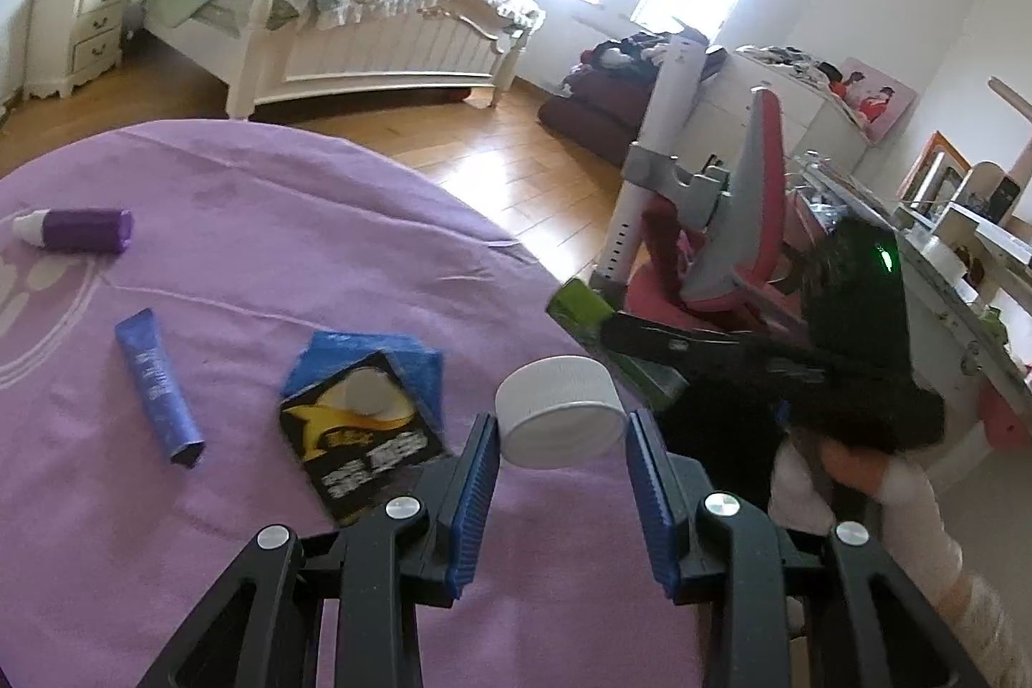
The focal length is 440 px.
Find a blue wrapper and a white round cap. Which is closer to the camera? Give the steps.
Blue wrapper: at (359, 351), depth ≈ 18.4 cm
White round cap: at (561, 412), depth ≈ 11.0 cm
Compare the depths: 11.0 < 18.4
Answer: white round cap
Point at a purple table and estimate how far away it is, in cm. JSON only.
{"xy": [251, 240], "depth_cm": 21.7}
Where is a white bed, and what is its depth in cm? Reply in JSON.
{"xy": [344, 25], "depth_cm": 122.6}
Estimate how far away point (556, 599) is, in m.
0.157
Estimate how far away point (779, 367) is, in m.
0.159
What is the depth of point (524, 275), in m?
0.313
